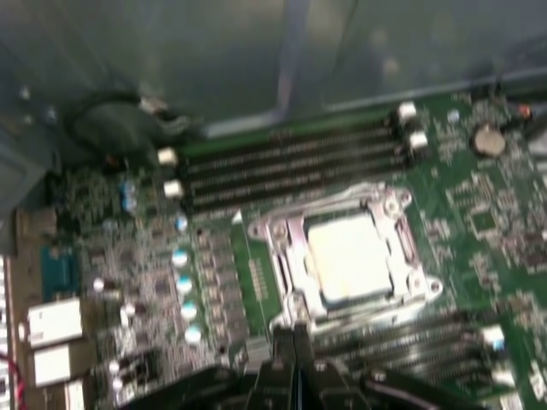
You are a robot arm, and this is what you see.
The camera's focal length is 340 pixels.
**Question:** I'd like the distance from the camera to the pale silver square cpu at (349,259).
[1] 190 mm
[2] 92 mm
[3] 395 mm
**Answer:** 1

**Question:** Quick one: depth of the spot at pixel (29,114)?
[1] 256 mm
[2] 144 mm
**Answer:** 2

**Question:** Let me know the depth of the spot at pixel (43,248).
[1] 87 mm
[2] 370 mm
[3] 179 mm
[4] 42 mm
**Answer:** 3

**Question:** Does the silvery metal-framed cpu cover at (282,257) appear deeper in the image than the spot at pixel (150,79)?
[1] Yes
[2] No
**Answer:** 1

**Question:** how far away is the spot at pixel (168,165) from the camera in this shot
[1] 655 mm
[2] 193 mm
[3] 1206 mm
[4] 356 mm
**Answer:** 2

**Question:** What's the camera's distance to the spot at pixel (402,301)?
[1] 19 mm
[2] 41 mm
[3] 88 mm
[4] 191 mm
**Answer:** 4

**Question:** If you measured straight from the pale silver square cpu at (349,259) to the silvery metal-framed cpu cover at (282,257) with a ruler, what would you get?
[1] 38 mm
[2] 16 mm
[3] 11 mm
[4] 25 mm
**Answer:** 1

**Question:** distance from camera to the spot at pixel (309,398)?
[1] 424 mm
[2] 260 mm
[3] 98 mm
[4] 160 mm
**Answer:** 3

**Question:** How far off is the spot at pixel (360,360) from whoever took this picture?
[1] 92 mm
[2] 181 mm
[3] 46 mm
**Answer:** 2

